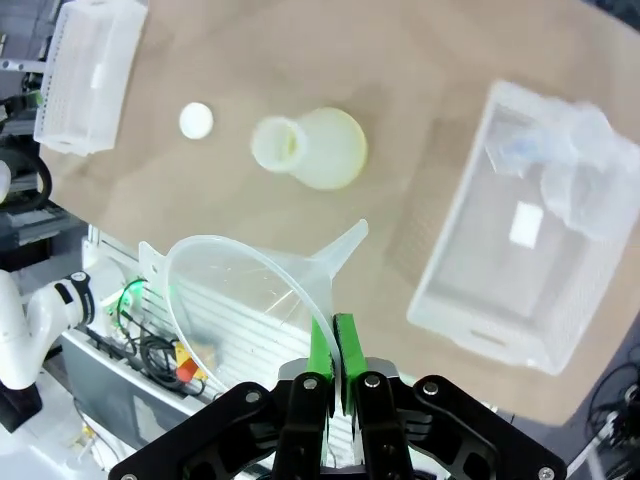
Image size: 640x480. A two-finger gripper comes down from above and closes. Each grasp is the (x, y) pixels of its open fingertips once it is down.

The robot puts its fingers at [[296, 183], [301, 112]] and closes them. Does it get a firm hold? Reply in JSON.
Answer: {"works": true}

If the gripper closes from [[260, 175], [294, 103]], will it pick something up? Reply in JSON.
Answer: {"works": true}

